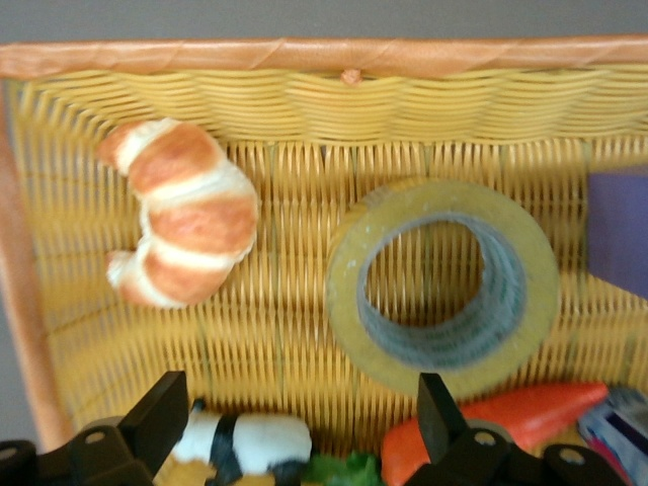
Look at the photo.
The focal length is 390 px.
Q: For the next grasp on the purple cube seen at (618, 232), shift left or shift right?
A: Right for the purple cube seen at (618, 232).
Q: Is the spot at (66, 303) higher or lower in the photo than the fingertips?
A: The spot at (66, 303) is higher in the photo.
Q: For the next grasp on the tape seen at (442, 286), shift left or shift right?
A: Right for the tape seen at (442, 286).
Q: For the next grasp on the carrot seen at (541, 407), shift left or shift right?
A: Right for the carrot seen at (541, 407).
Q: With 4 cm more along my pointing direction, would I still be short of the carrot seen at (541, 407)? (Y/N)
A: Y
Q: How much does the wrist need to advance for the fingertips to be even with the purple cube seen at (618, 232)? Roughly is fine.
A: Roughly 4 cm ahead of the tips.
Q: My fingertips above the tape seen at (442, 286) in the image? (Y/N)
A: N.
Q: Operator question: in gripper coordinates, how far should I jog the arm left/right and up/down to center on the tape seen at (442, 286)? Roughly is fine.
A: Move the gripper 8 cm right and 3 cm up.
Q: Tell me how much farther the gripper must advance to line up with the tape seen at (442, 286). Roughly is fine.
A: Estimated 8 cm.
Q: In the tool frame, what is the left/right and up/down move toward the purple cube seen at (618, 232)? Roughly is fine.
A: Go 16 cm right and 7 cm up.
